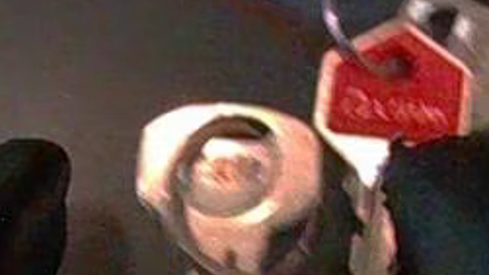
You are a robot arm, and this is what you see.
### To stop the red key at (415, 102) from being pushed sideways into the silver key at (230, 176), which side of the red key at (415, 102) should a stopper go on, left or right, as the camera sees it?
Left.

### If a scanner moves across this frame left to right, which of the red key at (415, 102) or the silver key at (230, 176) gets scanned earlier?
The silver key.

